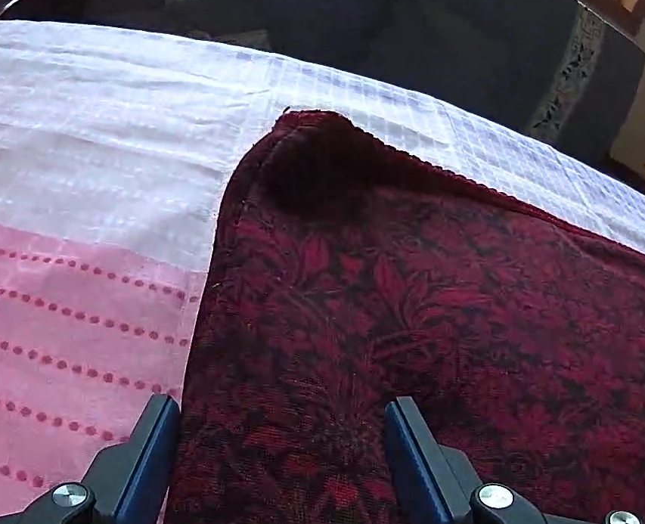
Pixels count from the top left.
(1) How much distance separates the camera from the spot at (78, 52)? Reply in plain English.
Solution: Close to 296 millimeters.
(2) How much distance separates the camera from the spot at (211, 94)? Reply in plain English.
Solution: Close to 298 millimeters.
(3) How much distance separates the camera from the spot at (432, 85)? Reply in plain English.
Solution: Close to 1040 millimeters.
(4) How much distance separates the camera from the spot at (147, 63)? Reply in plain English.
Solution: Close to 308 millimeters.
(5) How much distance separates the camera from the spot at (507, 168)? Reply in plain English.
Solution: Close to 384 millimeters.
